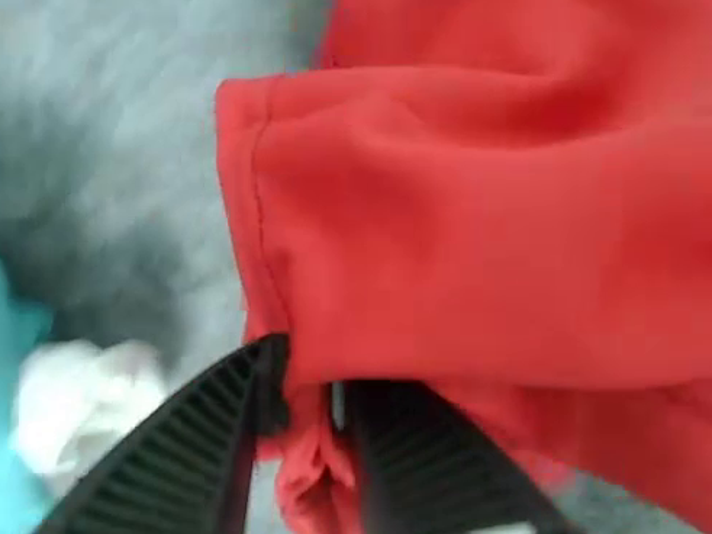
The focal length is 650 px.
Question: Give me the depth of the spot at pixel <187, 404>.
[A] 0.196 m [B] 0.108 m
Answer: B

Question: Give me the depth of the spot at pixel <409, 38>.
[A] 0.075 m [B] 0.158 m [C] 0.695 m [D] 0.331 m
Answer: B

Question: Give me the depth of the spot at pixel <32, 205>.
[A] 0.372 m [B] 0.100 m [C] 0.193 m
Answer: C

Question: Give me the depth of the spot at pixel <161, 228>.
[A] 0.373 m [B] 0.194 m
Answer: B

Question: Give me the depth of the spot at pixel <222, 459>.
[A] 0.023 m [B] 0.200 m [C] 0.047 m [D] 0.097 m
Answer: D

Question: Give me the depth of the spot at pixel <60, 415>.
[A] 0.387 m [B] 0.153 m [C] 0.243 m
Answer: B

